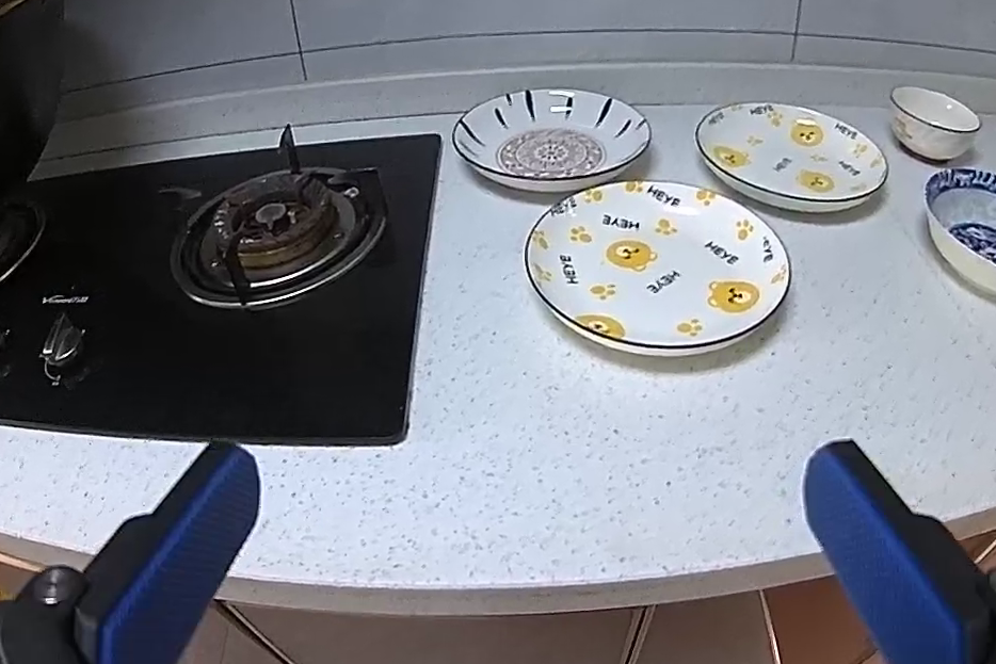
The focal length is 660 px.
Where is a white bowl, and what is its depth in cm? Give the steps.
Location: (533, 138)
Endpoints: (452, 139), (647, 145)
Span in the image = √((647 − 452)² + (145 − 139)²) = 195 px
Real span ≈ 21.6 cm
Depth = focal length × real span / span in the image = 660 × 21.6 / 195 = 73.1 cm
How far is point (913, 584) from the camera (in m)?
0.07
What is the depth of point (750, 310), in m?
0.52
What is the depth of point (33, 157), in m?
0.54
